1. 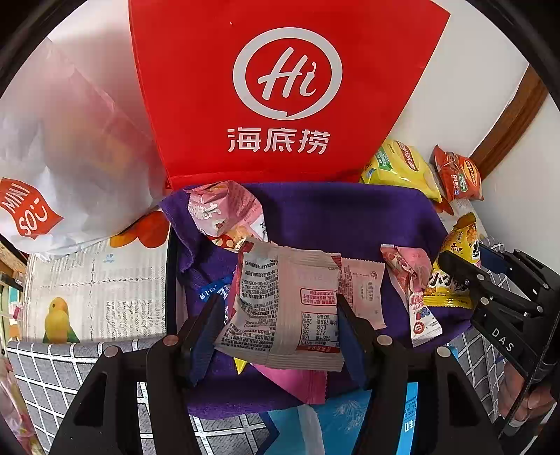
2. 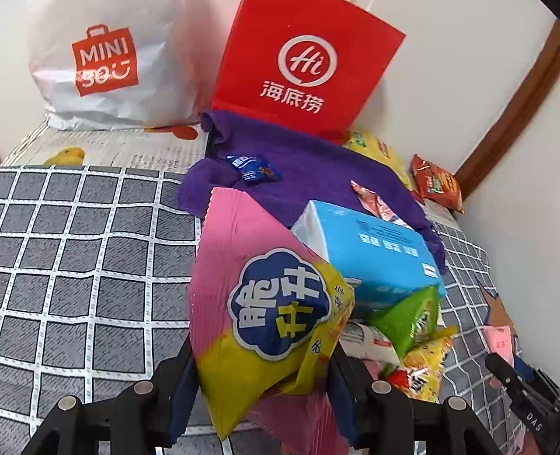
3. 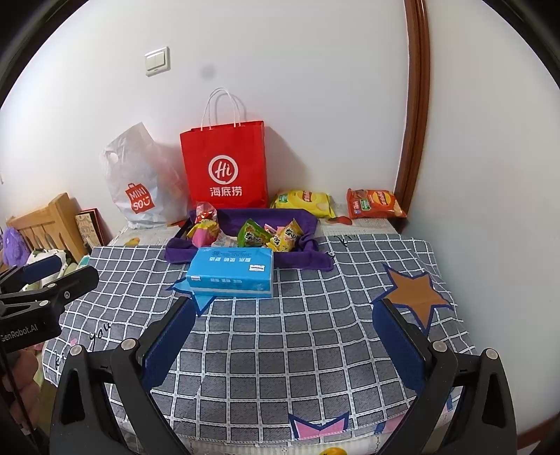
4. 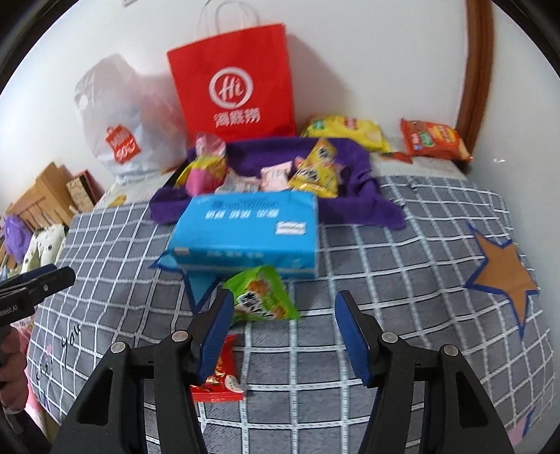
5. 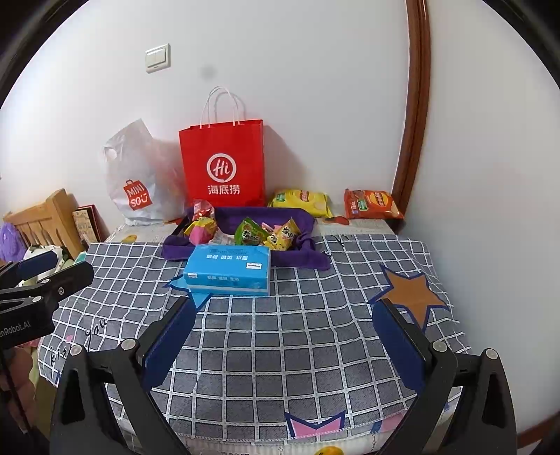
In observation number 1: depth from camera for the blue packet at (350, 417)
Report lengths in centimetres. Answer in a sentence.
It's roughly 10.3 centimeters from the lens.
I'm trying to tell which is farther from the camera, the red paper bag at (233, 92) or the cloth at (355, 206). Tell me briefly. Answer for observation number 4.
The red paper bag.
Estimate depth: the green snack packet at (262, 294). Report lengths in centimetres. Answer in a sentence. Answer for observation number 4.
The green snack packet at (262, 294) sits about 17.1 centimeters away.
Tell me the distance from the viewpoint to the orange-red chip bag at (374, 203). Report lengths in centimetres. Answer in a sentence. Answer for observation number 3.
I'd say 63.6 centimeters.
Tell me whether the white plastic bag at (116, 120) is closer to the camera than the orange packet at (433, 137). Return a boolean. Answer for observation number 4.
True
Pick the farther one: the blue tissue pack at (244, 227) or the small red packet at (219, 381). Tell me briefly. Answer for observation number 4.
The blue tissue pack, by depth.
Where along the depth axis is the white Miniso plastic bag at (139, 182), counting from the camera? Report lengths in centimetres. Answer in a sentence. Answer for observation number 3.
I'd say 49.4 centimeters.
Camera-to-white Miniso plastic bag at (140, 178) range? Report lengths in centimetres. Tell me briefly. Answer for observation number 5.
Depth: 48.8 centimeters.
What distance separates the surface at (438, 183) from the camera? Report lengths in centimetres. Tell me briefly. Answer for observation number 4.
31.6 centimeters, roughly.
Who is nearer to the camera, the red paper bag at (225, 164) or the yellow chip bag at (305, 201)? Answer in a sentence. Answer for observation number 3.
The red paper bag is closer.
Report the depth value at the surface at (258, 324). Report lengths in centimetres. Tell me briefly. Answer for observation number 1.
Close to 9.3 centimeters.
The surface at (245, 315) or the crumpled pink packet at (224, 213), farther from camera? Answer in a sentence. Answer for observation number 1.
It's the crumpled pink packet at (224, 213).
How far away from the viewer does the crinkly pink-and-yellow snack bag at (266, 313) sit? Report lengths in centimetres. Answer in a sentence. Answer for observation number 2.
I'd say 8.5 centimeters.
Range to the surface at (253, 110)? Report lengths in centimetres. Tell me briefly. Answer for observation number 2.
Roughly 38.8 centimeters.
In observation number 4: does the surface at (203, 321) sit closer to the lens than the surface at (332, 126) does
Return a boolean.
True
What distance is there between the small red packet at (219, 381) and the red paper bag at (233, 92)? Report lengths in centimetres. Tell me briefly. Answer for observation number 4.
43.6 centimeters or so.
